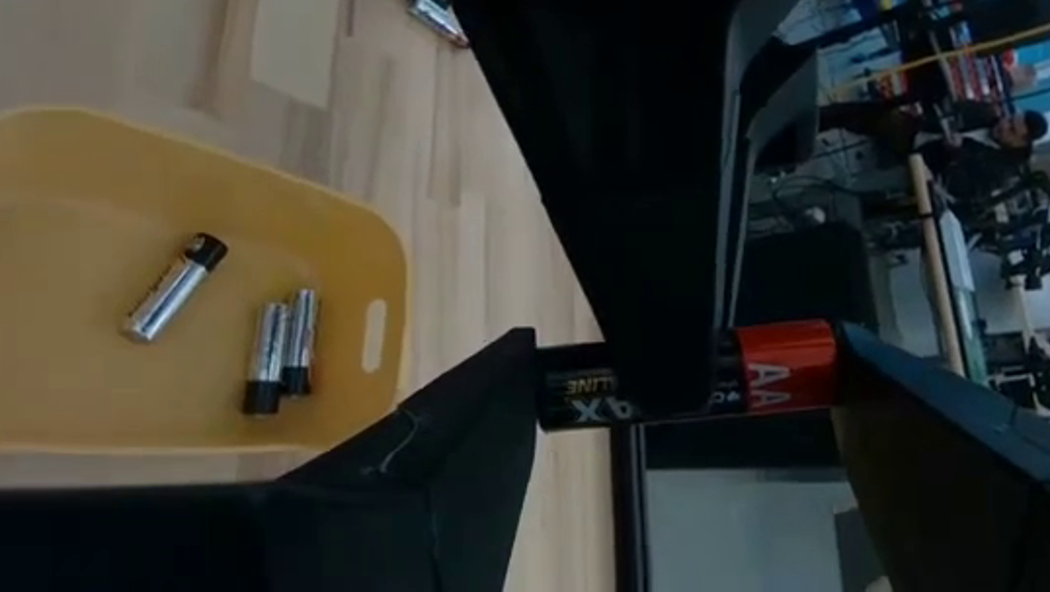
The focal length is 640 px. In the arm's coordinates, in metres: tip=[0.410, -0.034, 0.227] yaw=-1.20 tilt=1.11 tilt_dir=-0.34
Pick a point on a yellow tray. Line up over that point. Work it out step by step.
Yellow tray: pixel (387, 282)
Going straight down, the gripper lands at: (677, 354)
Error right in the picture ≈ 0.064 m, ignoring height (the point only appears left of the landing spot because of the viewpoint)
Error up in the picture ≈ 0.071 m
Picture right, in the arm's axes = (cos(yaw), sin(yaw)) = (cos(-1.20), sin(-1.20)) = (0.362, -0.932)
Picture up, in the arm's axes = (-sin(yaw), cos(yaw)) = (0.932, 0.362)
Move = error right * picture right + error up * picture up = 0.064 * (0.362, -0.932) + 0.071 * (0.932, 0.362) = (0.089, -0.034) m
Target = tip + move = (0.410, -0.034) + (0.089, -0.034) = (0.499, -0.068) m
Length of the move = sqrt(0.089^2 + (-0.034)^2) = 0.095 m
Already lined up (within 0.02 m)? 0.095 >= 0.02, so no
